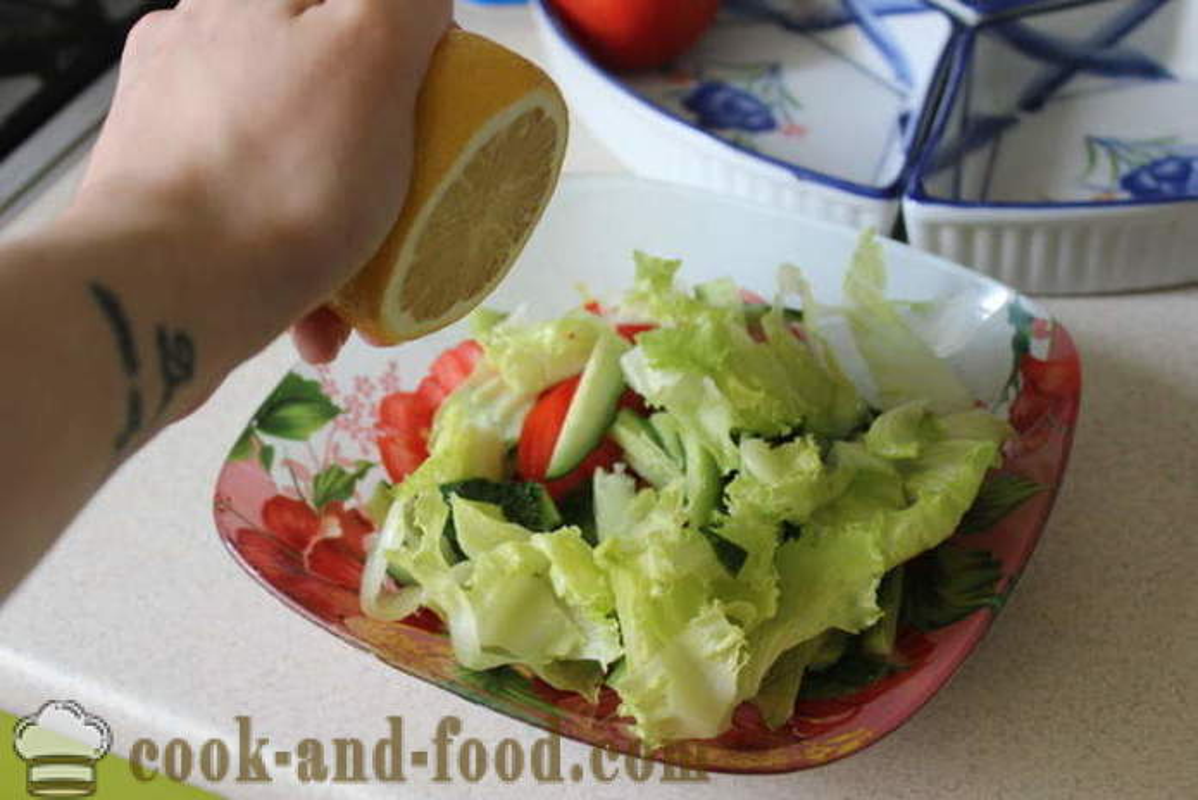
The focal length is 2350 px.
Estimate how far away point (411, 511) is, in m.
0.588
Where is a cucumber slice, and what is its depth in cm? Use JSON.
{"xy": [590, 406], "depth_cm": 59.0}
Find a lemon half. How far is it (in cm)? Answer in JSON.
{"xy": [462, 190], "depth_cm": 51.7}
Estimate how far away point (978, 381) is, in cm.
62.5
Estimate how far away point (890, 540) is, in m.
0.550
